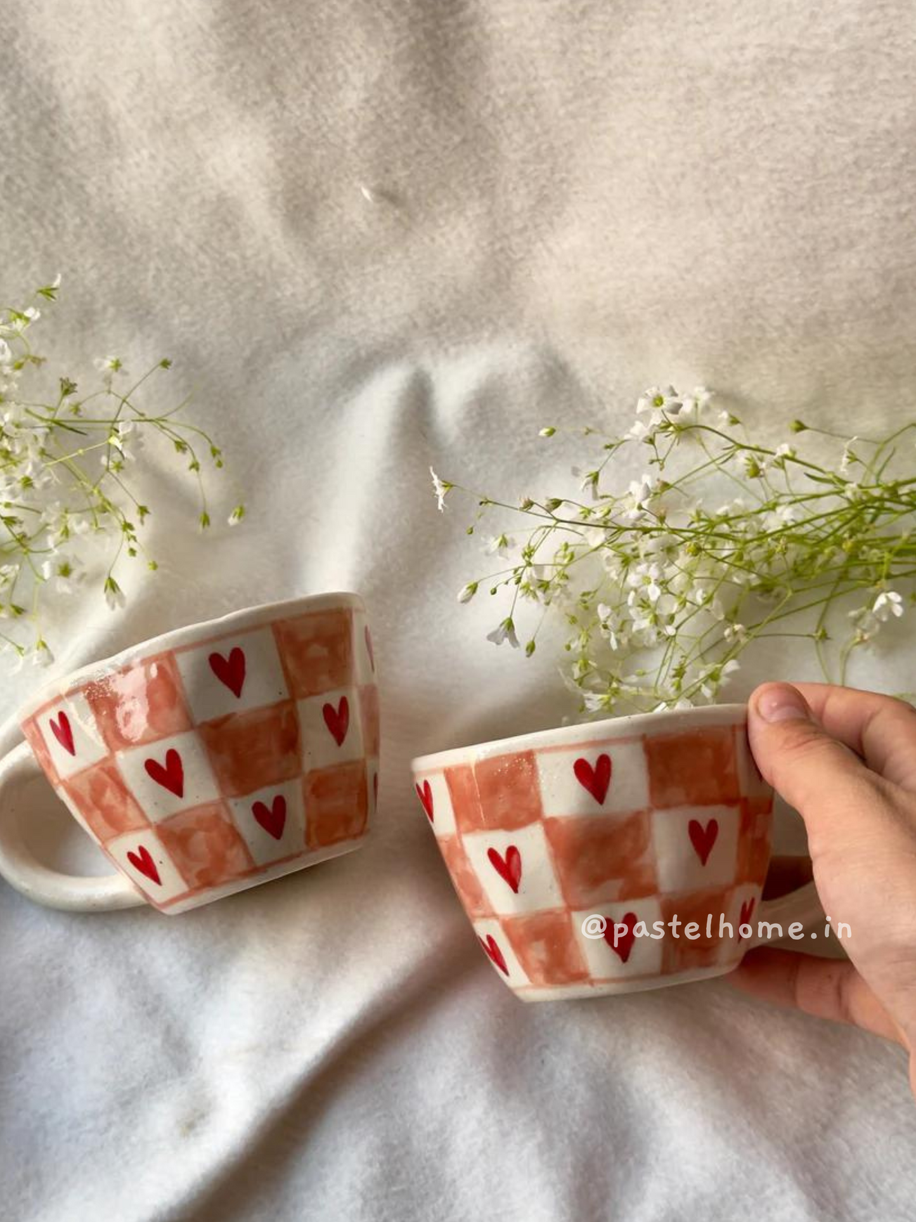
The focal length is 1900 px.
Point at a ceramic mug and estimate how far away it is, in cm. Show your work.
Pixel: (611, 852)
Endpoints: (438, 841), (812, 885)
Size in the image = sqrt((812 - 438)^2 + (885 - 841)^2) = 377 px
Physical size: about 11.2 cm
Depth = focal length * physical size / size in the image = 1900 * 11.2 / 377 = 56.4 cm
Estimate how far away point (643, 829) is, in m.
0.559
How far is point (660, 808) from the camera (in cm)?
55.8
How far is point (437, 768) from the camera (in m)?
0.581
